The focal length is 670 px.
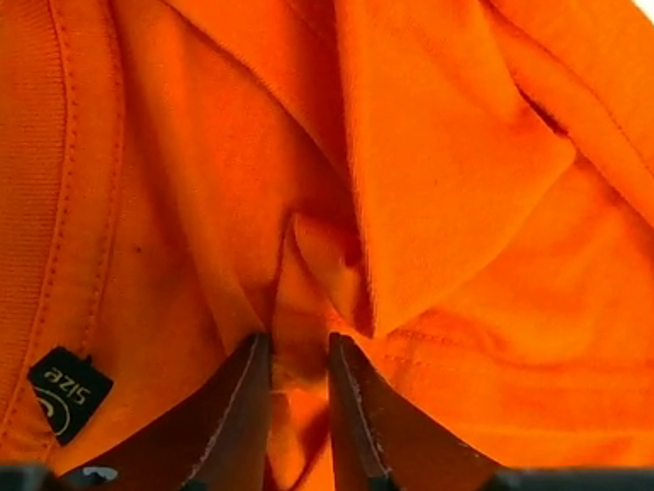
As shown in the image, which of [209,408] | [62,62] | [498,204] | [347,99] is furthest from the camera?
[498,204]

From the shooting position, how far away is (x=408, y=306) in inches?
6.00

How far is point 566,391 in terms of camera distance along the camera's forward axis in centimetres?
19.1

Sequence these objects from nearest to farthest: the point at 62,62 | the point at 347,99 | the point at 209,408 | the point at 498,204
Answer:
the point at 209,408
the point at 62,62
the point at 347,99
the point at 498,204

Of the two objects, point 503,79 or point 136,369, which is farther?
point 503,79

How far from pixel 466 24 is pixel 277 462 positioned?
109mm

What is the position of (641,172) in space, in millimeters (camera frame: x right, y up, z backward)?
(85, 20, -183)

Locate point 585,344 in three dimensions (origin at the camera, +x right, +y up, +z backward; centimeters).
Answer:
(7.4, -2.8, -19.2)

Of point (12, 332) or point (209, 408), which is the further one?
point (12, 332)

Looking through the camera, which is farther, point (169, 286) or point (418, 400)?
point (418, 400)

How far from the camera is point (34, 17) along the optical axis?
0.384ft

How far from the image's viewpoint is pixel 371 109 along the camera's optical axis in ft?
0.476

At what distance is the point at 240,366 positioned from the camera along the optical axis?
0.121m

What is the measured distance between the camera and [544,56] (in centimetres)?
16.5

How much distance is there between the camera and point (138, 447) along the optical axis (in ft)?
0.274

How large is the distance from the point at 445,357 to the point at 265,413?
2.04 inches

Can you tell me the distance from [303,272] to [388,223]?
2.2 cm

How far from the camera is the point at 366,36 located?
14.2cm

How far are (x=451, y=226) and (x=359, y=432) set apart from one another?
7.2 centimetres

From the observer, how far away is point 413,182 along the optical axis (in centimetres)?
15.1

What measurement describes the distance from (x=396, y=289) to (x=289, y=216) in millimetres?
29

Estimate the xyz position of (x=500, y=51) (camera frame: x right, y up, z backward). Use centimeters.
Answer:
(4.1, 4.6, -16.1)

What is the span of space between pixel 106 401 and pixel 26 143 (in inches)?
2.07
